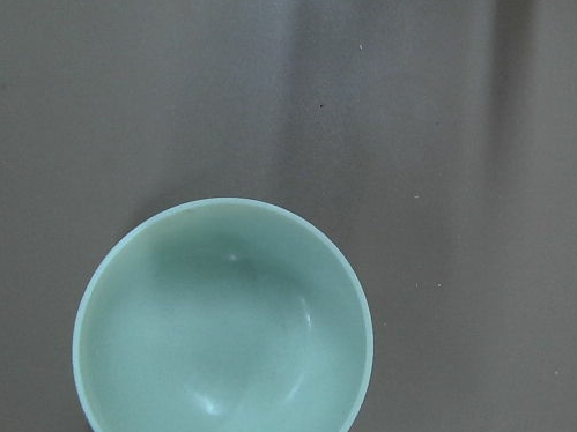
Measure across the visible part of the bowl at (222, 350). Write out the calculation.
Actual size ≈ 13.4 cm
Opposite edges: (73, 349), (371, 349)
Size in pixels = 371 − 73 = 298 px
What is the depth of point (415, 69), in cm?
32.2
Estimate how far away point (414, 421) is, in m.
0.298
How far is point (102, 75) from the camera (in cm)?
31.1
